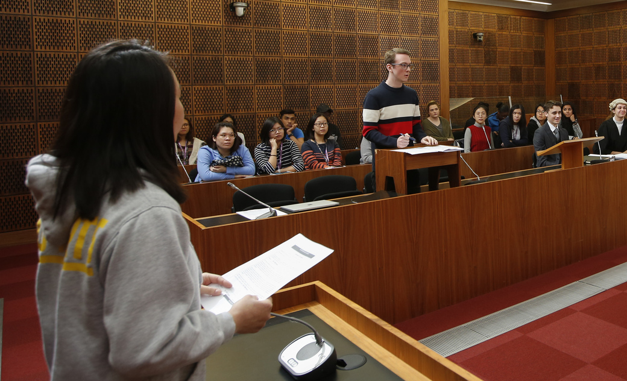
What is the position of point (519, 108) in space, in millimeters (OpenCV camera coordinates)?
(3131, -1252, 7637)

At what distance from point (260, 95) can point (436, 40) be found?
3.60 meters

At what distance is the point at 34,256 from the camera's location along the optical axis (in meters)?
5.25

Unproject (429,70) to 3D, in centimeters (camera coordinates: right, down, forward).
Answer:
(208, -215, 900)

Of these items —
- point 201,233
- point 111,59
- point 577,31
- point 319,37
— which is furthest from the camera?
point 577,31

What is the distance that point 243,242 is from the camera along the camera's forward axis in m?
2.79

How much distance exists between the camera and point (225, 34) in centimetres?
719

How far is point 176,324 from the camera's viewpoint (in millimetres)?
844

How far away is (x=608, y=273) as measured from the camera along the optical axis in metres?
4.04

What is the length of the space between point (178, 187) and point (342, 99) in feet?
24.6

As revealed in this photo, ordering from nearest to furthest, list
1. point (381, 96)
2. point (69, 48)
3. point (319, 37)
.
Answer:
point (381, 96) < point (69, 48) < point (319, 37)

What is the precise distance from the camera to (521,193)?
3.87m

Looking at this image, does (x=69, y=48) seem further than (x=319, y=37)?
No

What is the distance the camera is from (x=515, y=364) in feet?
8.55

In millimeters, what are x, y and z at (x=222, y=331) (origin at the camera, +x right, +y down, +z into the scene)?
(-171, 265, 940)

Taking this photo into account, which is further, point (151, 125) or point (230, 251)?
point (230, 251)

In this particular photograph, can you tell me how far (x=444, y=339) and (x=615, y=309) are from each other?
1.25 meters

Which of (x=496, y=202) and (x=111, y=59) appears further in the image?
(x=496, y=202)

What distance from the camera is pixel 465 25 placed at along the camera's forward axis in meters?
11.5

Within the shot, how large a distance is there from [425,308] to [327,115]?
3926mm

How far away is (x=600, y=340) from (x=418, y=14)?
7159 mm

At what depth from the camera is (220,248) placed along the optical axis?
2.72 m

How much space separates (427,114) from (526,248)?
551 centimetres
